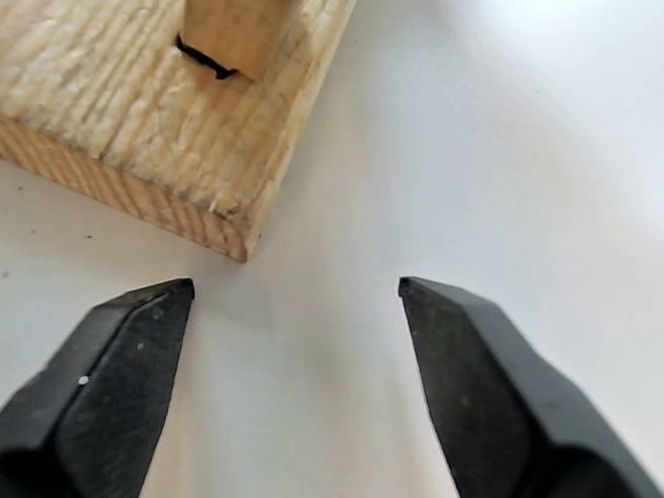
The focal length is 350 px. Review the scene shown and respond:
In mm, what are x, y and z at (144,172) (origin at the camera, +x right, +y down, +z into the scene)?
(-43, -18, 80)

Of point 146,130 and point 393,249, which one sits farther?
point 393,249

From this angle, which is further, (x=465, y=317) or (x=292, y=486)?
(x=292, y=486)

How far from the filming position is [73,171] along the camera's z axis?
3.40 inches

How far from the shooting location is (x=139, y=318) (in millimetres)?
69

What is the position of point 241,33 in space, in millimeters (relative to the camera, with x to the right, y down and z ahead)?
(-20, -48, 80)

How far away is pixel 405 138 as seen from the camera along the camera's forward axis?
13.8 centimetres

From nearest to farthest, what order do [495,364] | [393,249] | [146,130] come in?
[495,364] → [146,130] → [393,249]

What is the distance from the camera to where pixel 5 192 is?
9.2cm

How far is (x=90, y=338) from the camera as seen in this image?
6.1 centimetres

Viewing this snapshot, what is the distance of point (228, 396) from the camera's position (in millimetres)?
95

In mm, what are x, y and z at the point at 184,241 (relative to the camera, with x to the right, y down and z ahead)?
(-44, -2, 104)

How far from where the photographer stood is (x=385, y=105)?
5.52 inches

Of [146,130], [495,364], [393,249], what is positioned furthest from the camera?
[393,249]

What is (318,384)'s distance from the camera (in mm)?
102

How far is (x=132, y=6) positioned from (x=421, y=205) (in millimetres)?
103

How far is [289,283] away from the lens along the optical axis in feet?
0.354

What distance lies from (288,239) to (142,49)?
2.43 inches

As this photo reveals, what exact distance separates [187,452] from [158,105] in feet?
0.288

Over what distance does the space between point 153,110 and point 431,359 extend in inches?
3.49

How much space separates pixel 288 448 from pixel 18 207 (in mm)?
99

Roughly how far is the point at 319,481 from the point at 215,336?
49 millimetres

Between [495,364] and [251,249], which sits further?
[251,249]
